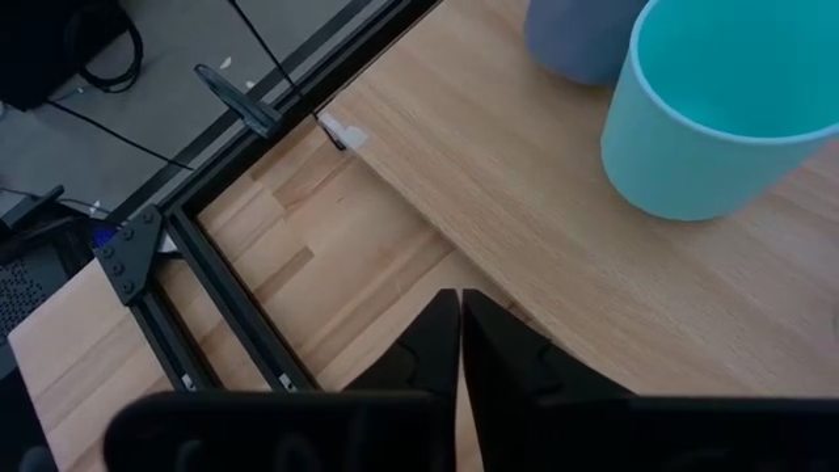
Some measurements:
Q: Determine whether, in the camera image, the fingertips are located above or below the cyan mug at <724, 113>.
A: The fingertips appear below the cyan mug at <724, 113> in the camera image.
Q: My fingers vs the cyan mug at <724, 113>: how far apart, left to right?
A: Something like 14.6 centimeters to the right.
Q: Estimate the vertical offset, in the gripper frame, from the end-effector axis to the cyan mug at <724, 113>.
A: Move the gripper 4.3 centimeters up.
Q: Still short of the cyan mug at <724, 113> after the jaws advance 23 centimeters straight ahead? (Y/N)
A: N.
